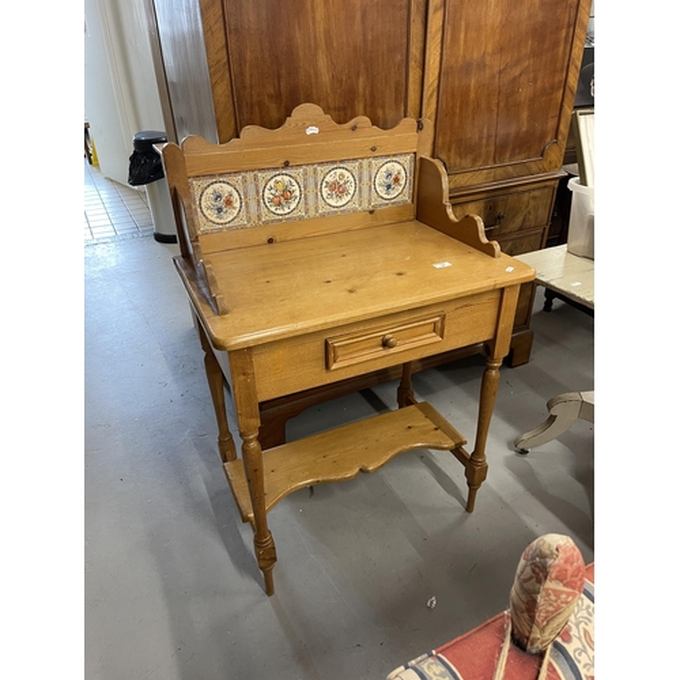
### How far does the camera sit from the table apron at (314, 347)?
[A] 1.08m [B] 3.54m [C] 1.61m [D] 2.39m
C

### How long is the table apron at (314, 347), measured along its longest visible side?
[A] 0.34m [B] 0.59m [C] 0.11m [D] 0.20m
B

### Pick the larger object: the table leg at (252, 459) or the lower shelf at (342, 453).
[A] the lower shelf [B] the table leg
A

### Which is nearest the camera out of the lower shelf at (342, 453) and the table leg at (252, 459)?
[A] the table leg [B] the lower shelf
A

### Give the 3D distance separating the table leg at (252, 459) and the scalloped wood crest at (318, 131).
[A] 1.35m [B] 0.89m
B

